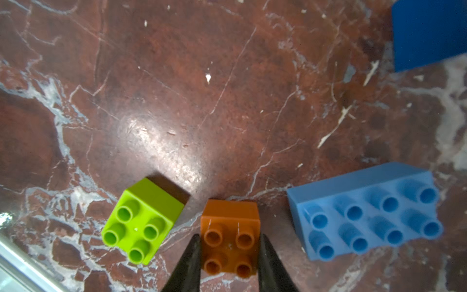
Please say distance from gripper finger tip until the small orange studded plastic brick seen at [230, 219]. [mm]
About 17 mm from the small orange studded plastic brick seen at [230, 219].
